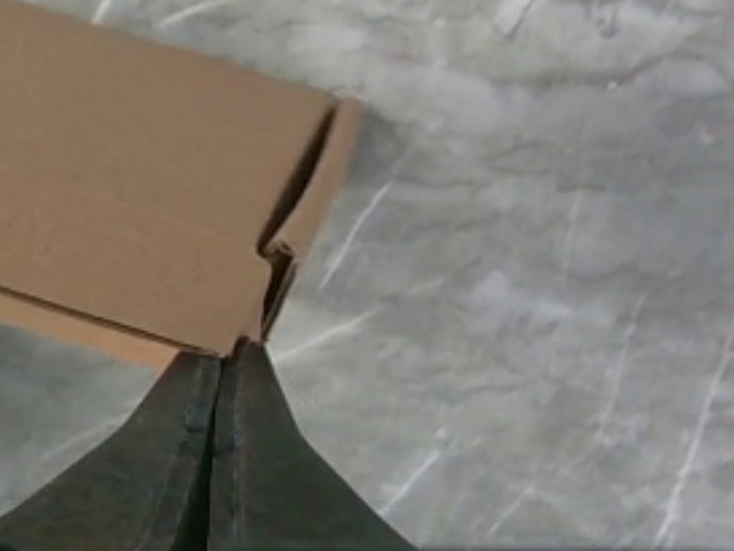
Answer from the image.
How much depth separates the point at column 162, row 490 from the point at column 514, row 229? Round it. -> I'd say 16 cm.
How much depth separates the point at column 57, row 522 from the point at column 385, row 458? Round it. -> I'd say 18 cm.
How much depth separates the point at column 49, row 506 from the point at column 721, row 463? Round it. -> I'd say 18 cm.
Report the point-to-point distance between the point at column 514, row 229 and the point at column 385, row 458. Round it. -> Somewhere around 7 cm.
